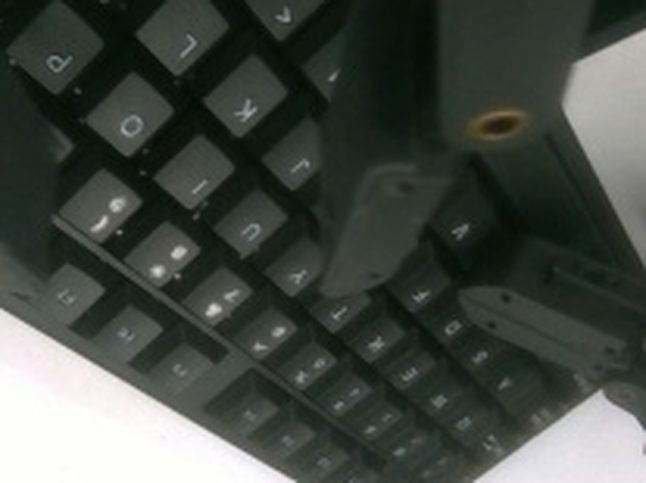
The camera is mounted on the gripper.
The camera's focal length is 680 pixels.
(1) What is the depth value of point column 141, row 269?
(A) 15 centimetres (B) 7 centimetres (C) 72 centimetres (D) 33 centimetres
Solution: A
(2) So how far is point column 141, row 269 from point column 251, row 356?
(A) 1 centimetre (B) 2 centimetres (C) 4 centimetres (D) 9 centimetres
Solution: C
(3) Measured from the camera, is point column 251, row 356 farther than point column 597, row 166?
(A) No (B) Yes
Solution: A
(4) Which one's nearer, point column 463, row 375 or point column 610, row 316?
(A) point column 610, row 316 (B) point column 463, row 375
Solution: A
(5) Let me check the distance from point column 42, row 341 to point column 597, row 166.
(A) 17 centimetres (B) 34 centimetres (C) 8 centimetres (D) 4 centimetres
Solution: A
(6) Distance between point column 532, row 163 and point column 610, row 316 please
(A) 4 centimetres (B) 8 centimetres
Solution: A
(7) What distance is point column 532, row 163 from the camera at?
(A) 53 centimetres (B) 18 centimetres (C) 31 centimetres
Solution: B
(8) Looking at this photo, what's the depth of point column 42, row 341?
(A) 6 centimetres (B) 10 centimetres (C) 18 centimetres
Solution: C
